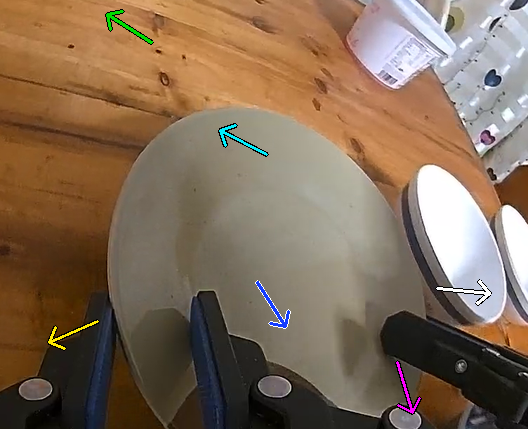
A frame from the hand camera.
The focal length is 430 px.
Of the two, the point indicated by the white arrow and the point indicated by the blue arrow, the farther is the point indicated by the white arrow.
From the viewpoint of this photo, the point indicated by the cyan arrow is sixteen centimetres away.
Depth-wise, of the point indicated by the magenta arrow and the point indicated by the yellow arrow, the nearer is the point indicated by the magenta arrow.
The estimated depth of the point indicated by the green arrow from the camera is twenty-six centimetres.
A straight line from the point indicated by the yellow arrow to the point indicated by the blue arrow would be nine centimetres long.
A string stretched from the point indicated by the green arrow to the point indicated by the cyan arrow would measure seventeen centimetres.
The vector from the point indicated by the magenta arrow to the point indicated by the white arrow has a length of twenty-four centimetres.
